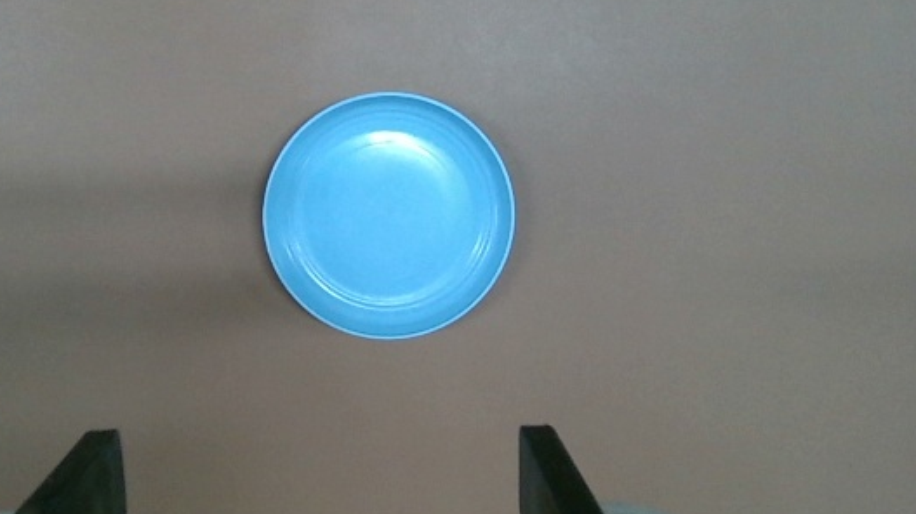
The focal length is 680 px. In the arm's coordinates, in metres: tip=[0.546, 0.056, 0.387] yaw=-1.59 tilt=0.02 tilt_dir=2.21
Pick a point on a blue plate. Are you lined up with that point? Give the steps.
Blue plate: pixel (388, 205)
Going straight down, the gripper lands at: (358, 204)
Offset right in the image ≈ 0.024 m
Offset up in the image ≈ -0.002 m
Image right, in the arm's axes = (cos(yaw), sin(yaw)) = (cos(-1.59), sin(-1.59)) = (-0.019, -1.000)
Image up, in the arm's axes = (-sin(yaw), cos(yaw)) = (1.000, -0.019)
Move = offset right * image right + offset up * image up = 0.024 * (-0.019, -1.000) + (-0.002) * (1.000, -0.019) = (-0.002, -0.024) m
Target = tip + move = (0.546, 0.056) + (-0.002, -0.024) = (0.544, 0.032) m
Length of the move = sqrt((-0.002)^2 + (-0.024)^2) = 0.024 m
Lined up (within 0.02 m)? 0.024 >= 0.02, so no
